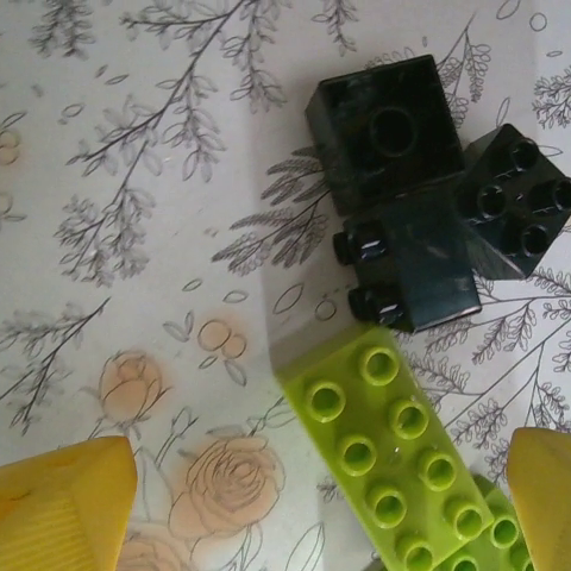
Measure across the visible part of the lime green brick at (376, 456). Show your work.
Actual size ≈ 3.1 cm
Edges: (337, 479), (440, 421)
Size in the image = √((440 − 337)² + (479 − 421)²) = 118 px
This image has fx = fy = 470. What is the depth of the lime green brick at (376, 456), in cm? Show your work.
Depth = focal length × actual size ÷ size in the image = 470 × 3.1 ÷ 118 = 12.3 cm
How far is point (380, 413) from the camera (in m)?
0.12
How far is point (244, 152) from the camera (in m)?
0.13
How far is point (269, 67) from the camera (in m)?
0.13
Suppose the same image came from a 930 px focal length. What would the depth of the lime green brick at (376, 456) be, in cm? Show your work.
Depth = focal length × actual size ÷ size in the image = 930 × 3.1 ÷ 118 = 24.4 cm
